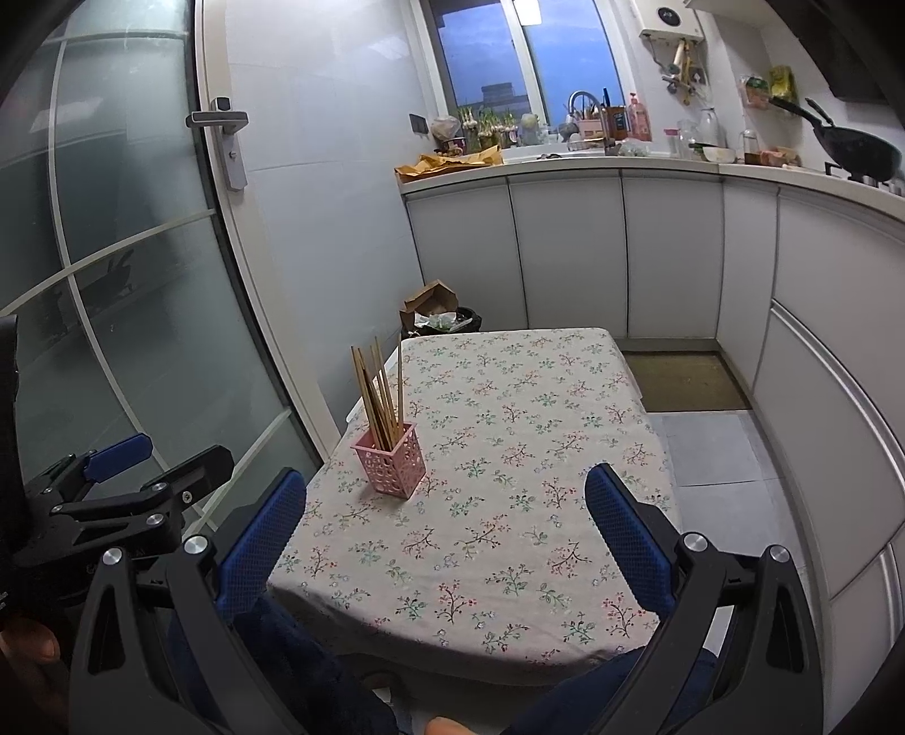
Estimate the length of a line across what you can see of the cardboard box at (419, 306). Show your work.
True size ≈ 21.2 cm
Edges: (400, 316), (453, 291)
Apparent size = √((453 - 400)² + (316 - 291)²) = 59 px
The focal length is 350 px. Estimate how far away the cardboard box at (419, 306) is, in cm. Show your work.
Depth = focal length × true size / apparent size = 350 × 21.2 / 59 = 125.8 cm
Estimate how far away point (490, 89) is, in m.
1.380
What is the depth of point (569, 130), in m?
1.308
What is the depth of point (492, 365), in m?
0.822
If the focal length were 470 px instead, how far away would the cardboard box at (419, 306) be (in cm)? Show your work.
Depth = focal length × true size / apparent size = 470 × 21.2 / 59 = 168.9 cm
